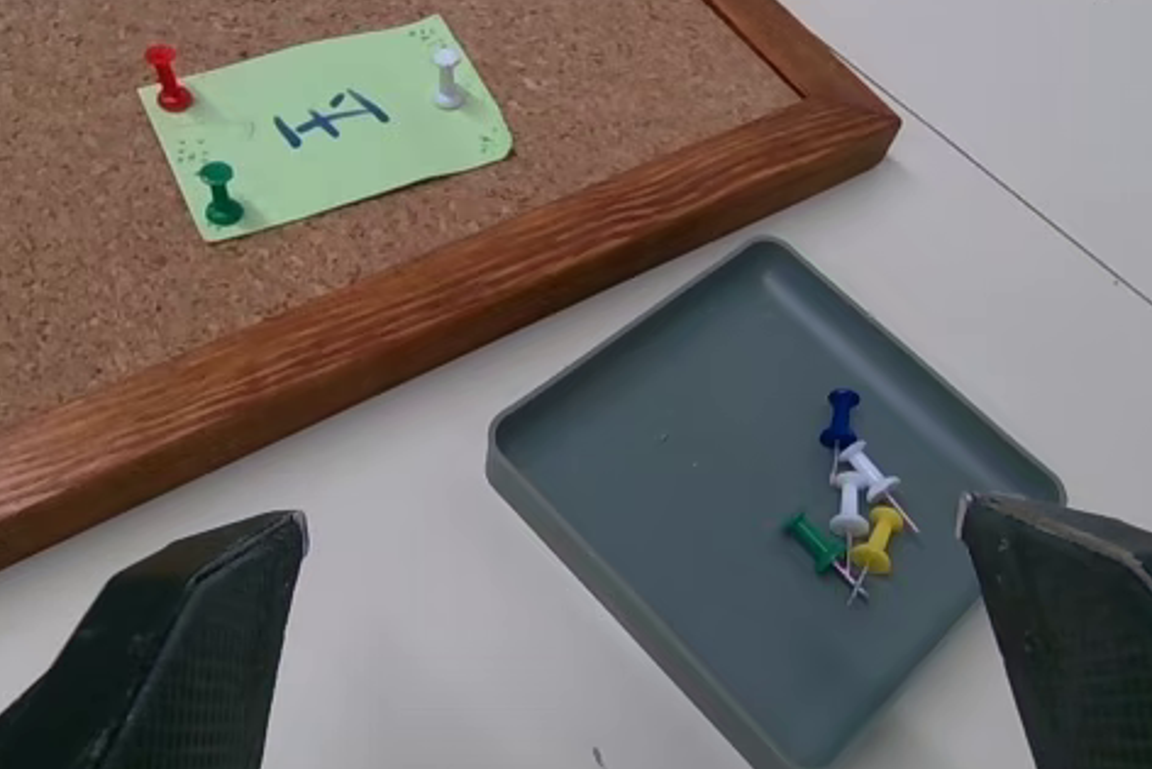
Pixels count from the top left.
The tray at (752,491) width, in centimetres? Approximately 9 centimetres.
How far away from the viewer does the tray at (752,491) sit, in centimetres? It's roughly 20 centimetres from the lens.
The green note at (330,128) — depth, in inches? The camera is 9 inches from the green note at (330,128).
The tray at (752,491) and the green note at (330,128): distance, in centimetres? 13 centimetres or so.
